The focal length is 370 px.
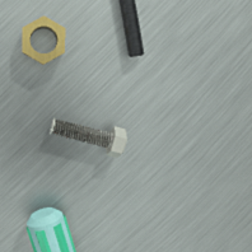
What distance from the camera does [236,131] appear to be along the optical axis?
0.200 meters

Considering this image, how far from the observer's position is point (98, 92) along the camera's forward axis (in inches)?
7.02

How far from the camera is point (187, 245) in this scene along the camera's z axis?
0.667 feet

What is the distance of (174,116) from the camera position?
190 millimetres

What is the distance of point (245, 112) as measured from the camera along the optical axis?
0.200 m

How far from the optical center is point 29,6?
0.540 ft

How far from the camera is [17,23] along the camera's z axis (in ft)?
0.539
